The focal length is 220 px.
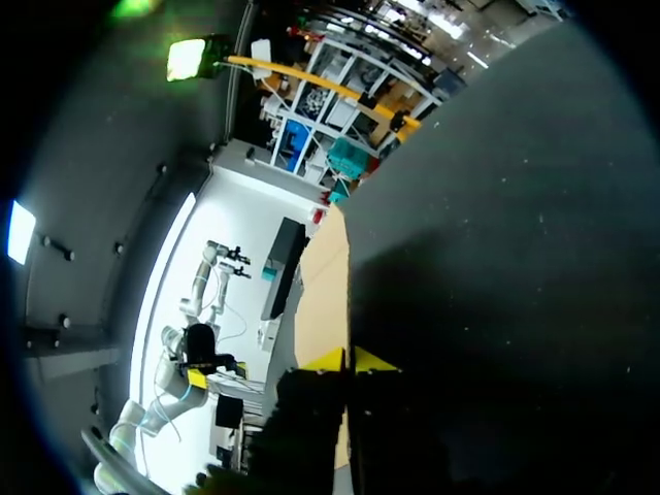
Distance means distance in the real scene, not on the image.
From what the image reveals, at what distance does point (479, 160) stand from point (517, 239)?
9.0 cm

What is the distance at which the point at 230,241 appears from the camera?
3.00 m

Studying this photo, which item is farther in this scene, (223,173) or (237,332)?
(223,173)

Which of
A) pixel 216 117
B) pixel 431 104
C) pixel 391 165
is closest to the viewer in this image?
pixel 391 165

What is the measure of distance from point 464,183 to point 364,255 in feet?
0.58

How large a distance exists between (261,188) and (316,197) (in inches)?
37.90

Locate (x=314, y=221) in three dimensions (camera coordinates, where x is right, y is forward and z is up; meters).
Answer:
(-0.537, 3.632, 0.757)

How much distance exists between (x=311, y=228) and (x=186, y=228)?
7.085 feet

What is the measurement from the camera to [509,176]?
114 millimetres

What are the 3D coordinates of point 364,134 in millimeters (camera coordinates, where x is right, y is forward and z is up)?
(256, 2503, 1748)

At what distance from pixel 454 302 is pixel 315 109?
2756 millimetres

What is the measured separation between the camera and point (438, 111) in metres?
0.23

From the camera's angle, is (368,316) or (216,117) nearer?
(368,316)

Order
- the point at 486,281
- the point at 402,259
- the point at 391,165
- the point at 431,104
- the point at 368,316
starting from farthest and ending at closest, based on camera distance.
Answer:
the point at 431,104
the point at 391,165
the point at 368,316
the point at 402,259
the point at 486,281

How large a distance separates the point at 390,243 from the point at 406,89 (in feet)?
7.81

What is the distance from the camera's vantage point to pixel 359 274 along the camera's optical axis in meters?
0.30

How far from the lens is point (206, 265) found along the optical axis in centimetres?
121.0

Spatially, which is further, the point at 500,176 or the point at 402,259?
the point at 402,259

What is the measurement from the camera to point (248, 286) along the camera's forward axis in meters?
2.98

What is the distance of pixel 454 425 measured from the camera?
0.09 meters

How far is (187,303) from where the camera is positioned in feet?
3.52

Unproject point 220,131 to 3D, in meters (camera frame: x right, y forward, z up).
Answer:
(-2.149, 2.718, 2.299)

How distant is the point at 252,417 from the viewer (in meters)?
2.12
